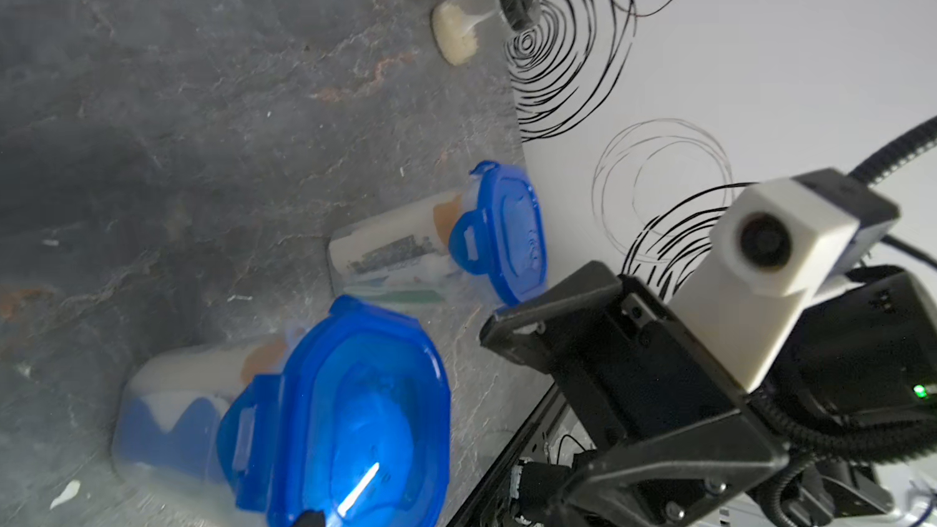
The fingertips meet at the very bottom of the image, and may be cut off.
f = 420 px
Operator: How far back from the lens is the blue lid at (354,410)? No need to be exact.
Robot: 5 inches.
Operator: For this frame, decide whether the end effector is aligned with the blue lid at (354,410) to within 0.46 inches.
Robot: Nope.
